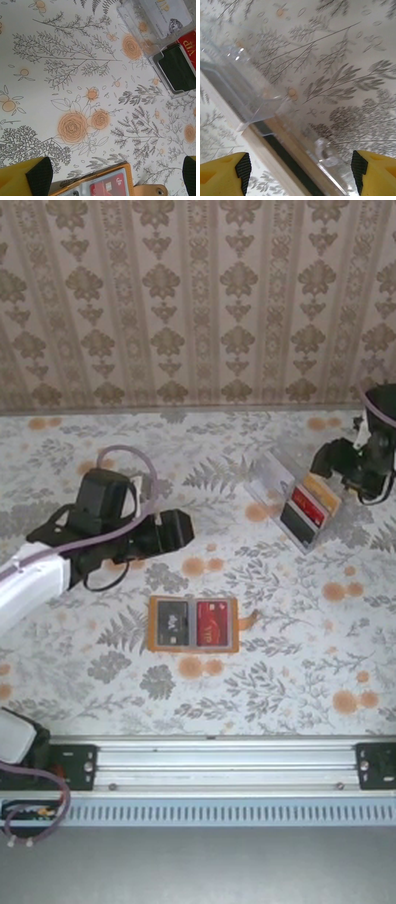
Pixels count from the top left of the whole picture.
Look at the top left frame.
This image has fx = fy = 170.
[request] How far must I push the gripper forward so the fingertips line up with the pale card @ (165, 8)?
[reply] 24.4 cm
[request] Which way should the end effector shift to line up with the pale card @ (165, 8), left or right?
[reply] right
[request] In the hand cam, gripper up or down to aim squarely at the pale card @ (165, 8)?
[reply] up
